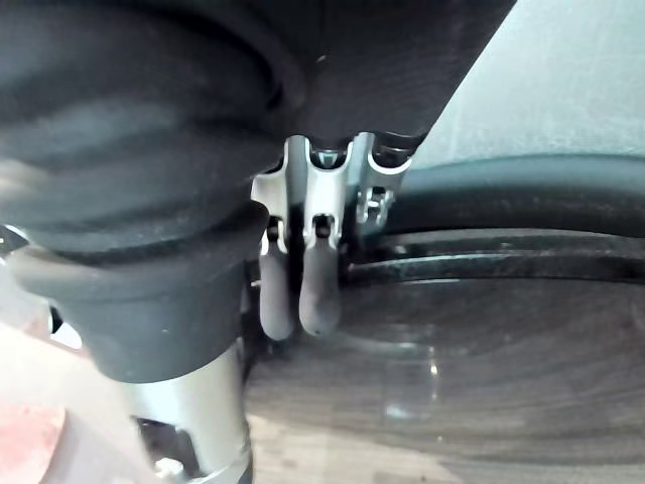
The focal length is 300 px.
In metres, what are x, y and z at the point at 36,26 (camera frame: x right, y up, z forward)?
(-0.030, 0.025, 0.032)

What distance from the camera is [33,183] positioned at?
0.131ft

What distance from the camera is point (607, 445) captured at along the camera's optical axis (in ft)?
0.29

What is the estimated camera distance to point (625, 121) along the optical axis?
0.13 metres

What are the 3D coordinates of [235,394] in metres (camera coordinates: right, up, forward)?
(-0.020, -0.037, 0.079)

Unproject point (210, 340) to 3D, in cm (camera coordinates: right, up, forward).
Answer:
(-2.3, -1.9, 6.7)

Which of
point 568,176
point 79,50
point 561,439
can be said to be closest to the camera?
point 79,50

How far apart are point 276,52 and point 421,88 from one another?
0.088ft

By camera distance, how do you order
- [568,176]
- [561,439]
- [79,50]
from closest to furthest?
[79,50]
[561,439]
[568,176]

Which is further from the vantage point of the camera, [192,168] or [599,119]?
[599,119]

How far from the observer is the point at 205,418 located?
74 mm

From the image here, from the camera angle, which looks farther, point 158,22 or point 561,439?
point 561,439

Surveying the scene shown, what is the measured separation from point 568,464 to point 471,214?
0.291 ft

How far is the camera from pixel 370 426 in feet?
0.37

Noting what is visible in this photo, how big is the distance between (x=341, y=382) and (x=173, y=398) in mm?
63

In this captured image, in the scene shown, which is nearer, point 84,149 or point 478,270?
point 84,149

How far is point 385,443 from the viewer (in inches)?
4.37

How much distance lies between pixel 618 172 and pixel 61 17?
0.18 meters

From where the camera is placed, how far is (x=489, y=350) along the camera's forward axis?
114mm

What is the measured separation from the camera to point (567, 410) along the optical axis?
99 millimetres

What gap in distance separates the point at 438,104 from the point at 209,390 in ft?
0.26

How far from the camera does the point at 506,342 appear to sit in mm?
113
